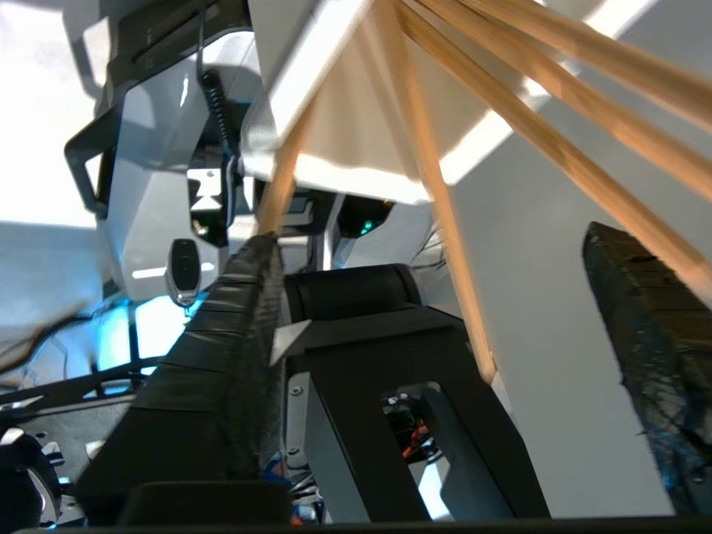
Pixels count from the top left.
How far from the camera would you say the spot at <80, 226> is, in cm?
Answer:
108.9 cm
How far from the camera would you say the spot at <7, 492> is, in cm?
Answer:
35.9 cm
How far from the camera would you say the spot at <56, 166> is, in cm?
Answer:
93.0 cm
